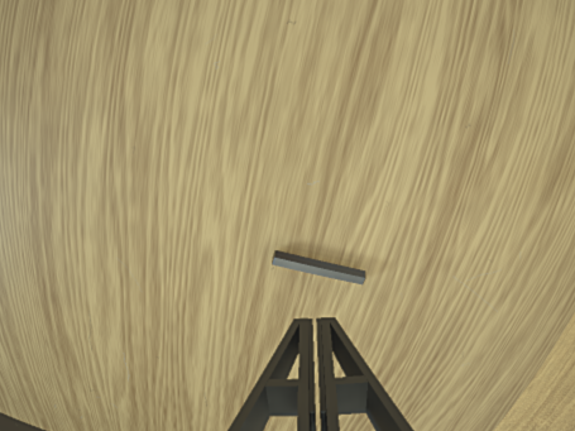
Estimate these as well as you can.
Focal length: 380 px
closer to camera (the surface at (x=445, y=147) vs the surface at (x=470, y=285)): the surface at (x=445, y=147)
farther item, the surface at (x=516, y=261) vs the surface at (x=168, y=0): the surface at (x=516, y=261)
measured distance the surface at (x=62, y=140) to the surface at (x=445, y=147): 5 inches
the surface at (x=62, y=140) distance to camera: 5 inches
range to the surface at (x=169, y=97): 5 inches
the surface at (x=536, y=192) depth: 5 inches
